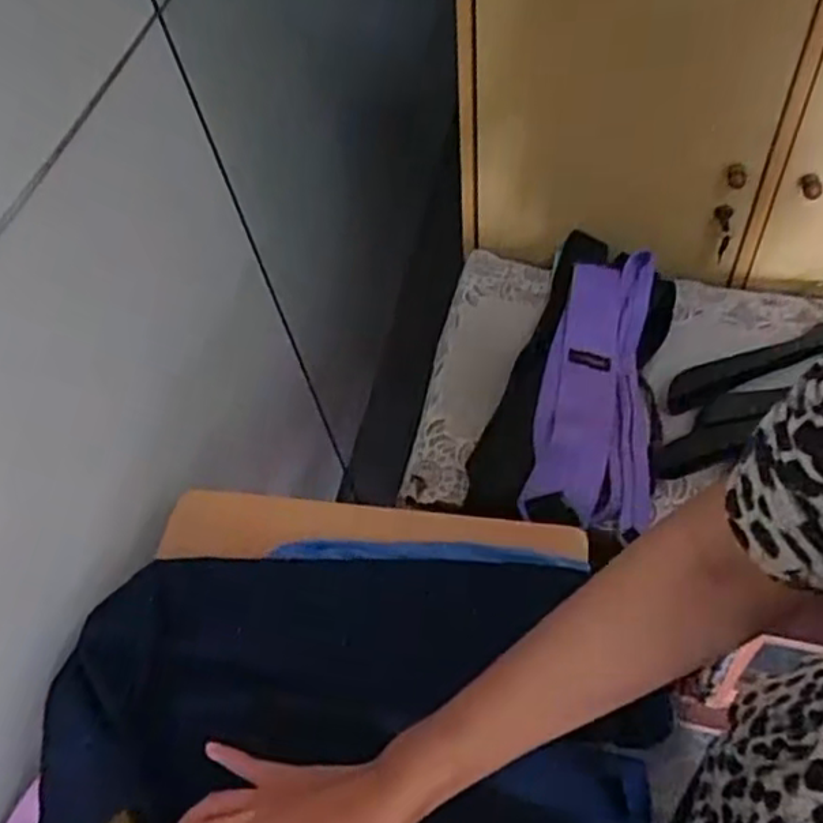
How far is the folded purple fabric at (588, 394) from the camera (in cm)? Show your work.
Edges: (591, 263), (586, 529)
Actual span ~ 29.3 cm
Span in the image = sqrt((591 - 586)**2 + (529 - 263)**2) = 266 px
Focal length ~ 800 px
Distance from the camera = focal length * actual span / span in the image = 800 * 29.3 / 266 = 88.1 cm
